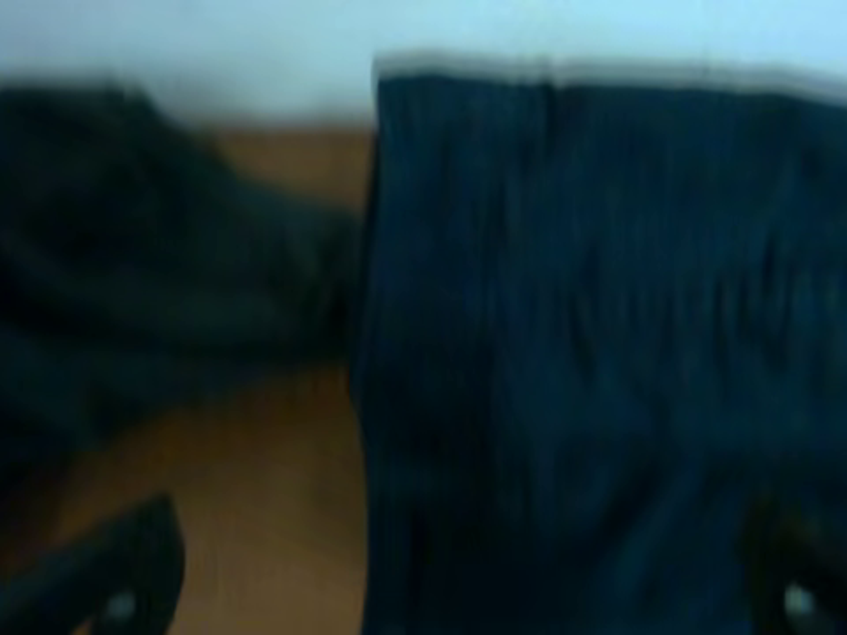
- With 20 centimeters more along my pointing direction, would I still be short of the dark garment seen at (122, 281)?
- No
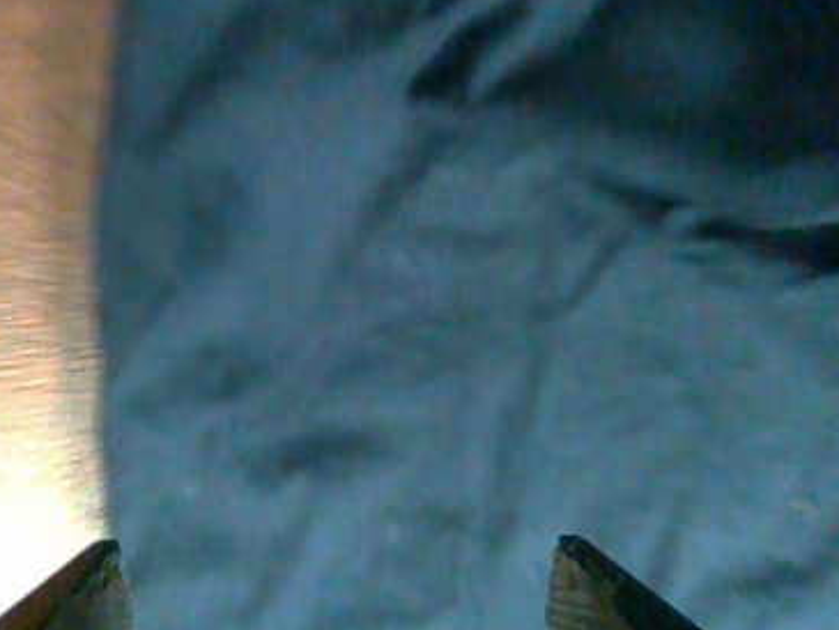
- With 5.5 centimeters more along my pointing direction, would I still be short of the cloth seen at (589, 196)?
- Yes
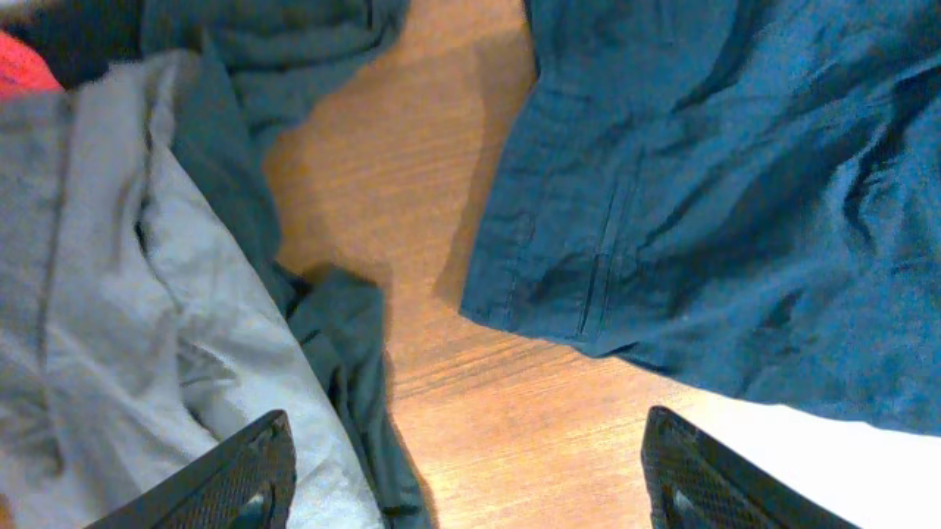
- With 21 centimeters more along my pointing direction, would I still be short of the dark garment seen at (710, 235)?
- Yes
